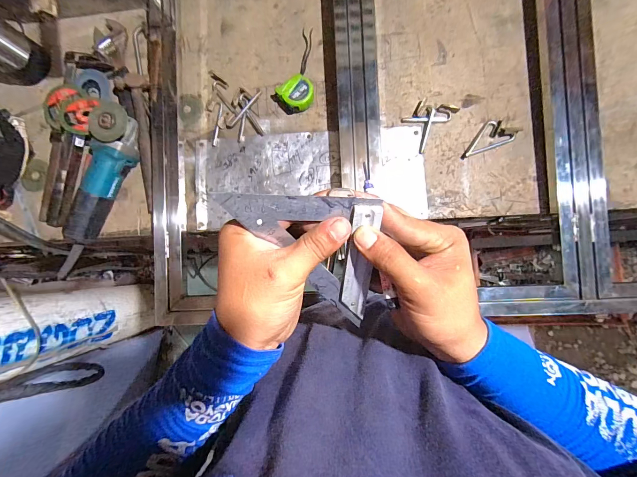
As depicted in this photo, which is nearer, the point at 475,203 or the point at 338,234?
the point at 338,234

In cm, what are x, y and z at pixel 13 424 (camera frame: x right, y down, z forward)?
(-84.0, 51.3, 85.8)

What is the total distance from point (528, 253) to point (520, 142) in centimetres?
89.8

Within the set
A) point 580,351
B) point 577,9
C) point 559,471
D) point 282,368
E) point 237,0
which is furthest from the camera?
point 580,351

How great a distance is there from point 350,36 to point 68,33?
0.614 meters

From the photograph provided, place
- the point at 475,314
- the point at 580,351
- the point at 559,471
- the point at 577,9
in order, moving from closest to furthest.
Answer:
the point at 559,471 < the point at 475,314 < the point at 577,9 < the point at 580,351

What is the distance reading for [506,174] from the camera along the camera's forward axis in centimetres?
61.1

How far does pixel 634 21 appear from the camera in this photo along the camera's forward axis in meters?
0.580

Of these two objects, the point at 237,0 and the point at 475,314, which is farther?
the point at 237,0

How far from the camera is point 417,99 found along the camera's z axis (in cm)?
62.8

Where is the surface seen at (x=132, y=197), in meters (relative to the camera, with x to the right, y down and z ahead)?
(-0.400, -0.089, 0.668)

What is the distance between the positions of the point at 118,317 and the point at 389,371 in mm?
1198

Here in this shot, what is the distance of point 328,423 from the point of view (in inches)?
8.47

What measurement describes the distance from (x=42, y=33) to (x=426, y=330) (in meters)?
0.969

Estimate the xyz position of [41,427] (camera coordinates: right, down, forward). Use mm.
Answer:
(-841, 574, 944)

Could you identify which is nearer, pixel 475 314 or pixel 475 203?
pixel 475 314

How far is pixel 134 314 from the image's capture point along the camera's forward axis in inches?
48.13

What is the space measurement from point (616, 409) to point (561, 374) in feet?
0.169

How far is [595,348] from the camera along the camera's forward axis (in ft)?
4.552

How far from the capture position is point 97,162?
1.985ft

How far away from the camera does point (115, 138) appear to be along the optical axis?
587mm

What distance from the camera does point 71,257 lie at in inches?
25.05

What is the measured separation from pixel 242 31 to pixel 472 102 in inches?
19.64
